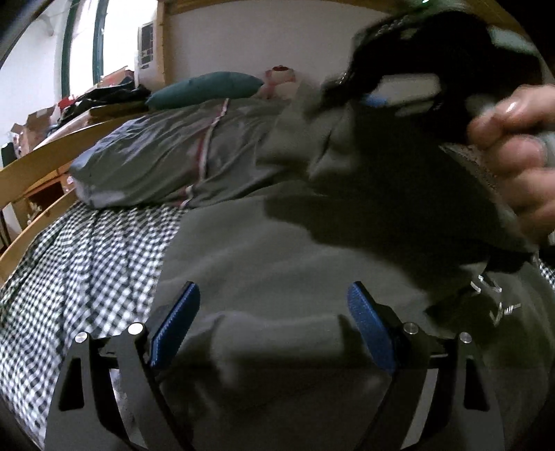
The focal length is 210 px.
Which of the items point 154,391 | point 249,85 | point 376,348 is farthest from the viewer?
point 249,85

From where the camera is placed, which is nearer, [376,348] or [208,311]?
[376,348]

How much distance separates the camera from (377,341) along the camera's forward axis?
0.074 m

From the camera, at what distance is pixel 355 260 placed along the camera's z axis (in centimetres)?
17.6

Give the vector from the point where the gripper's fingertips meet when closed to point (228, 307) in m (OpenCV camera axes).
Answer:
(-0.034, 0.023, 0.020)

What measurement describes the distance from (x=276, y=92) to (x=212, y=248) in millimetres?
832

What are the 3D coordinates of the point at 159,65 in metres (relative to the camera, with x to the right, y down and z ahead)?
(-0.557, -0.794, 0.674)

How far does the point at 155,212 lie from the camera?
1.131 ft

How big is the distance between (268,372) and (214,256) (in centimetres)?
11.1

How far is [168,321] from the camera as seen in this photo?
7.7 cm

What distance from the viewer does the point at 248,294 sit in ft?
0.519

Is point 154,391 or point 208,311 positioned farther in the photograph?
point 208,311

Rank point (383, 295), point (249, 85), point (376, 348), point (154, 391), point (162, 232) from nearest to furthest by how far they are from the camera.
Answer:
point (154, 391), point (376, 348), point (383, 295), point (162, 232), point (249, 85)

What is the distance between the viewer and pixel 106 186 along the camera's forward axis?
1.024 ft

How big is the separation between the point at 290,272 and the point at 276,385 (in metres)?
0.089

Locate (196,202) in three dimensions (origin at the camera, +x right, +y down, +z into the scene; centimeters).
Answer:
(-13.5, -5.0, 34.5)

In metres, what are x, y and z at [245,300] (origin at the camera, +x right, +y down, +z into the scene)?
(-0.022, 0.052, 0.154)

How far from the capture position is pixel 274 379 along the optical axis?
11.0 cm

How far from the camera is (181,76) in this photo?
78.3 centimetres

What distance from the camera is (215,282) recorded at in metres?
0.166

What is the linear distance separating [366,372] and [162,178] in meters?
0.388

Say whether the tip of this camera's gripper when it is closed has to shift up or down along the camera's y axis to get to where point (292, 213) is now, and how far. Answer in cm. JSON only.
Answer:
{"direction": "up", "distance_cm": 5.4}

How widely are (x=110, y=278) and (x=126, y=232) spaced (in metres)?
0.107

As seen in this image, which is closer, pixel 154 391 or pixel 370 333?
pixel 154 391

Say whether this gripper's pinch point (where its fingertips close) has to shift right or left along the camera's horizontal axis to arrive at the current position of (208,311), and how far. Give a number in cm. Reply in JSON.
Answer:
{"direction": "left", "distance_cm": 5.0}

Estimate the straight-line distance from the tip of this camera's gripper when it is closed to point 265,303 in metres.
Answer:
0.029

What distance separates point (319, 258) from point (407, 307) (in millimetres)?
87
